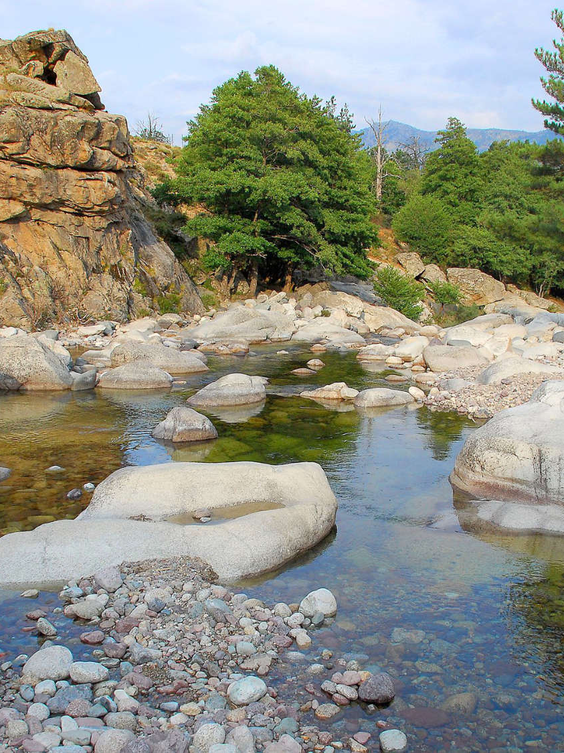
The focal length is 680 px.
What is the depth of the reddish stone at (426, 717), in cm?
491.4
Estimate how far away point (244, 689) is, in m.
4.949
